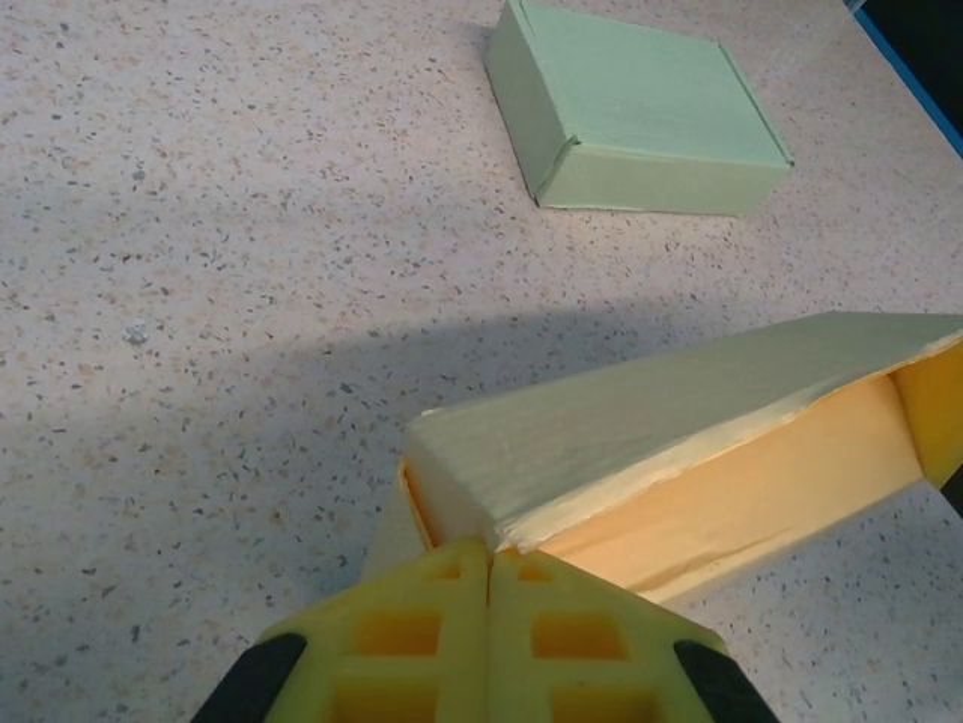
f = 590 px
Query: To center the gripper on the paper box at (659, 470), go left or right?
Result: Right for the paper box at (659, 470).
Query: How far does the camera sit from the paper box at (659, 470) in centimeters?
Result: The camera is 9.8 centimetres from the paper box at (659, 470).
Query: Gripper needs to go left or right to reach the pale green box at (626, 116)?
Result: right
Query: Along the direction of approach, how far does the pale green box at (626, 116) lie ahead of the tips in centimeters?
Result: The pale green box at (626, 116) is 24.6 centimetres ahead.
Query: In the picture from the camera on the wrist, what's the up/down difference between the pale green box at (626, 116) and the gripper's direction line in centimeters?
Result: 4.9 centimetres up.
